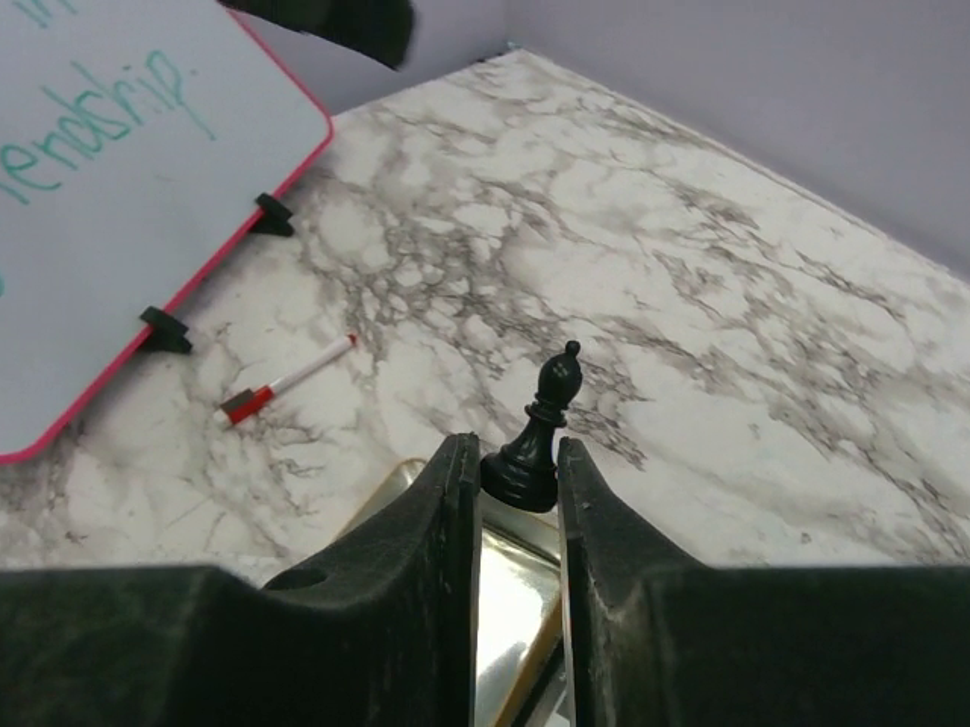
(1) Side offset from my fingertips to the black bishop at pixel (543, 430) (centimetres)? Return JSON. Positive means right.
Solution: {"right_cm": 0.5}
